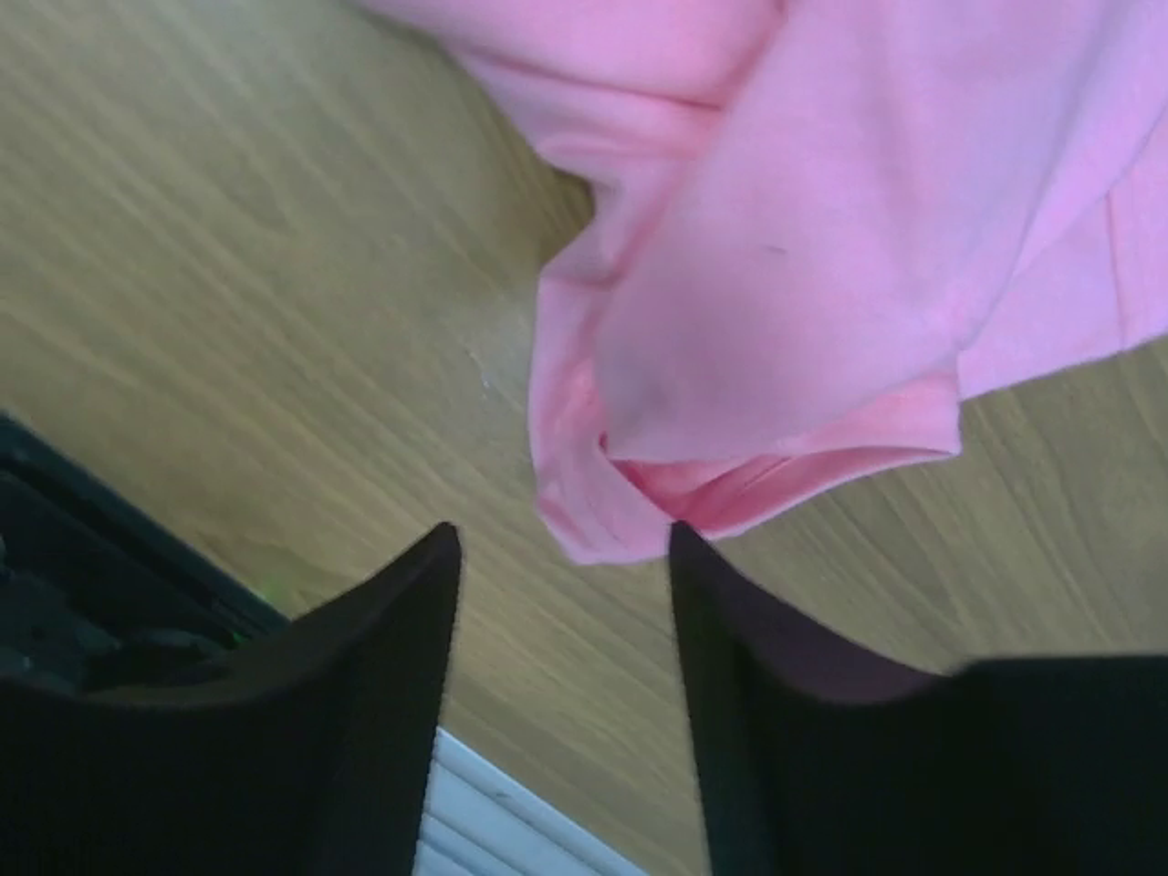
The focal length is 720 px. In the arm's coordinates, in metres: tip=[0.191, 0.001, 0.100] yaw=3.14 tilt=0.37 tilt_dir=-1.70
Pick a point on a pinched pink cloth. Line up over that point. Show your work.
Pinched pink cloth: at (882, 210)
Going straight down, the gripper lands at: (558, 406)
Error right in the picture ≈ 0.062 m
Error up in the picture ≈ 0.061 m
Picture right, in the arm's axes = (cos(yaw), sin(yaw)) = (cos(3.14), sin(3.14)) = (-1.000, 0.002)
Picture up, in the arm's axes = (-sin(yaw), cos(yaw)) = (-0.002, -1.000)
Move = error right · picture right + error up · picture up = 0.062 · (-1.000, 0.002) + 0.061 · (-0.002, -1.000) = (-0.062, -0.061) m
Target = tip + move = (0.191, 0.001) + (-0.062, -0.061) = (0.129, -0.060) m
Length of the move = √((-0.062)² + (-0.061)²) = 0.087 m
Lined up already (within 0.02 m)? 0.087 ≥ 0.02, so no
